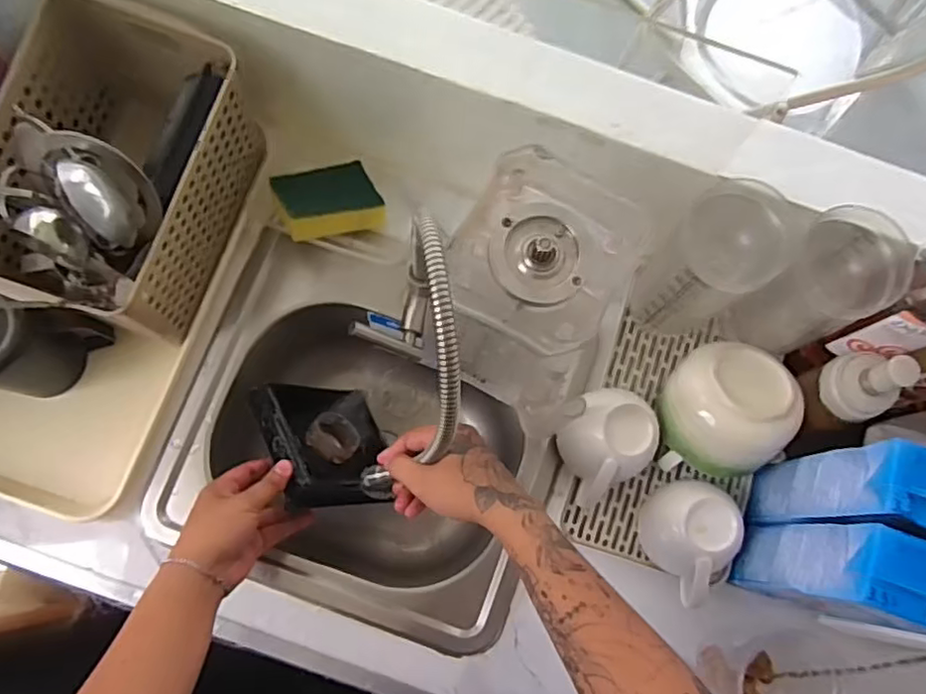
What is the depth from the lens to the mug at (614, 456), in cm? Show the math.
Edge pixels: (564, 466), (651, 406)
Real size parallel to the image plane ≈ 10.1 cm
Apparent size = √((651 − 564)² + (466 − 406)²) = 106 px
Focal length ≈ 640 px
Distance from the camera = focal length × real size / apparent size = 640 × 10.1 / 106 = 61.0 cm
